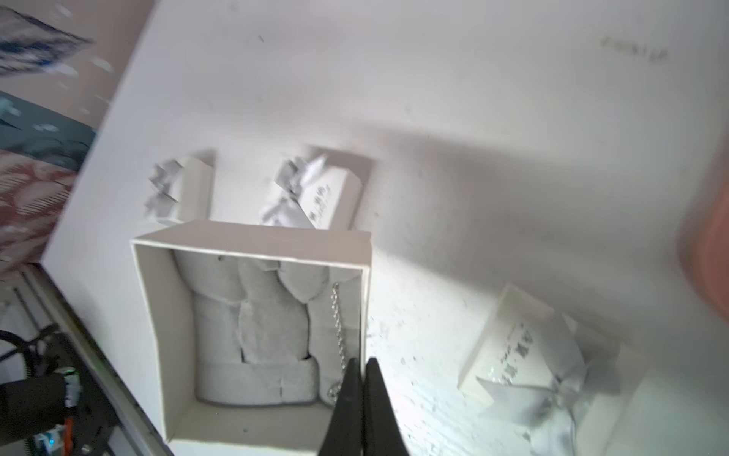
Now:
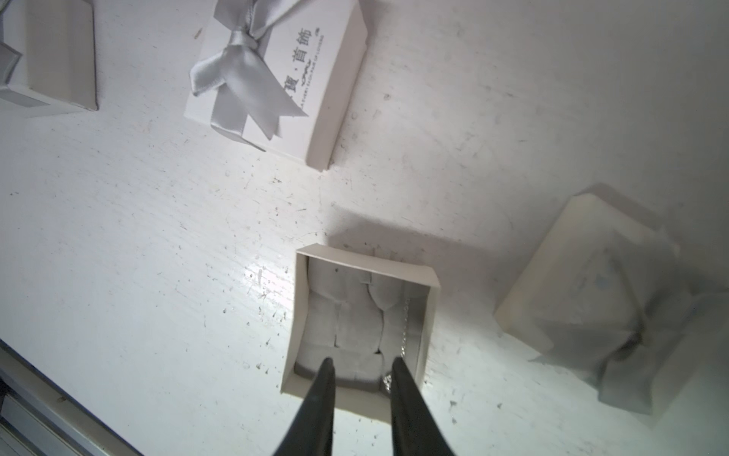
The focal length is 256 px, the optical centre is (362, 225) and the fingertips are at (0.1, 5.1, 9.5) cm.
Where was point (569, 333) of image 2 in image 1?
[504, 392]
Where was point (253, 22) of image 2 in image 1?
[294, 185]
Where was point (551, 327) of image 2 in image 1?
[491, 387]
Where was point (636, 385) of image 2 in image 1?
[557, 440]
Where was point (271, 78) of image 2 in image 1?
[302, 214]
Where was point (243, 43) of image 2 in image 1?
[287, 196]
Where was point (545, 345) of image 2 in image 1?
[488, 402]
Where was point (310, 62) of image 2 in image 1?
[323, 204]
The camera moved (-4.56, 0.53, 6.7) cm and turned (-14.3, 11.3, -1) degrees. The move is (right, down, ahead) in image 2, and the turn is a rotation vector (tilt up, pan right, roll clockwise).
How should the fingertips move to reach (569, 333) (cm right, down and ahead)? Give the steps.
Same point in image 1: (504, 392)
Lens distortion: small
Corrected for the turn = (504, 392) rotated by (14.3, -11.3, 1) degrees = (430, 305)
Shift in x = 430 - 569 = -139 px
Pixels from centre = 430 - 362 = 68 px
Depth = (focal length * move right - pixels from centre * move ahead) / shift = (256 * (-4.56) - 68 * 6.7) / (-139) = (-1167.36 - 455.6) / (-139) = -1622.96 / (-139) = 11.7 cm
Right of the camera ~ 9.5 cm
Down from the camera ~ 4.6 cm
Offset = (right, down, depth) - fingertips = (9.5, 4.6, 11.7) - (0.1, 5.1, 9.5) = (9.4, -0.5, 2.2) cm
Between the fingers? no
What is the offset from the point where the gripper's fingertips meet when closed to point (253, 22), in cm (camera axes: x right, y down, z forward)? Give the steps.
Same point in image 1: (294, 185)
Lens distortion: small, but non-square pixels can throw off triangulation
Depth ~ 12.2 cm
Right of the camera ~ -5.2 cm
Down from the camera ~ -9.0 cm
Offset = (right, down, depth) - fingertips = (-5.2, -9.0, 12.2) - (0.1, 5.1, 9.5) = (-5.3, -14.1, 2.7) cm
Between the fingers? no
